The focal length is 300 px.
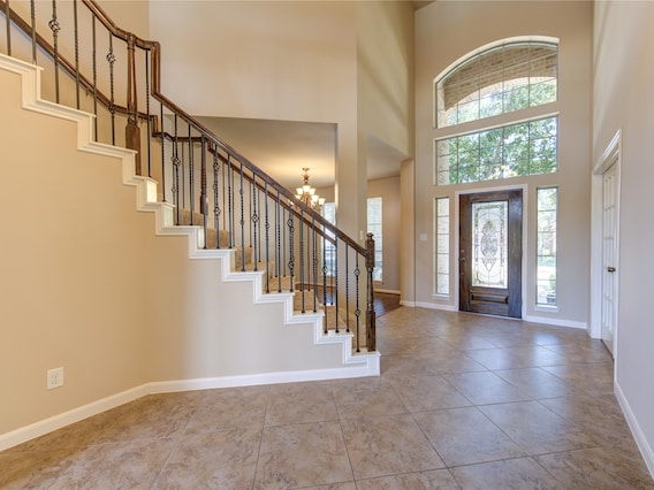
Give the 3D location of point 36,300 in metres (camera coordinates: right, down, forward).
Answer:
(-1.79, 0.34, 1.88)

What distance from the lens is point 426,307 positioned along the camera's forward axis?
208 inches

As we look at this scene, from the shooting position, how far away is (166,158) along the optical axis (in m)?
3.88

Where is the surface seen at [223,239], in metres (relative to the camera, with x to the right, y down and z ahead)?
(-1.08, -0.05, 3.15)

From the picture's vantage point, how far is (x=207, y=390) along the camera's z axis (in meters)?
2.44

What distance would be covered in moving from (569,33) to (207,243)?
5388mm

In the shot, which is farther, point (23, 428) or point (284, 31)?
point (284, 31)

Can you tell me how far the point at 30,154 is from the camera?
6.09 ft

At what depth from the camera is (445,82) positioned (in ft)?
17.1

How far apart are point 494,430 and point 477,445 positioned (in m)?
0.22

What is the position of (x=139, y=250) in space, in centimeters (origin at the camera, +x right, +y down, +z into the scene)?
(-144, 4, 234)

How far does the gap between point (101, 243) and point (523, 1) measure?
614 cm

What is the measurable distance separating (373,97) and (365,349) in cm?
343

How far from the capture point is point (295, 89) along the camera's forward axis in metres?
3.73

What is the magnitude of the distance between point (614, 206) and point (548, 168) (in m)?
1.37

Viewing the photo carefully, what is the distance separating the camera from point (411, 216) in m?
5.38

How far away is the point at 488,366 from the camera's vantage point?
9.25ft

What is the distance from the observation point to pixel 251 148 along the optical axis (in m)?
4.78

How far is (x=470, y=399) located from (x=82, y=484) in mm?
2418

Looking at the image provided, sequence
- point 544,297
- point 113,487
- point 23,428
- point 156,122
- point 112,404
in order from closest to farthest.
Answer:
point 113,487 < point 23,428 < point 112,404 < point 156,122 < point 544,297

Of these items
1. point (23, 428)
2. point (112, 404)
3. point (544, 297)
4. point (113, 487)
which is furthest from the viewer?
point (544, 297)

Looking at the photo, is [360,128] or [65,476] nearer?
[65,476]

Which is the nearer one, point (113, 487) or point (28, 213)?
point (113, 487)
